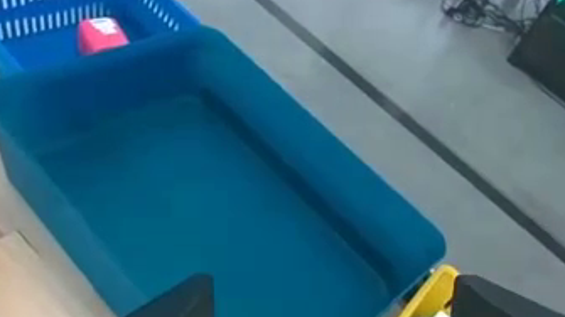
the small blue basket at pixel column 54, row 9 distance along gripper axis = 37.8 centimetres
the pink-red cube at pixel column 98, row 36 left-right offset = left: 15.6 centimetres
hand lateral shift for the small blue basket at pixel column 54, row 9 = left: 20.0 centimetres
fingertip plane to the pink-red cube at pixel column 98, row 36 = 34.9 centimetres
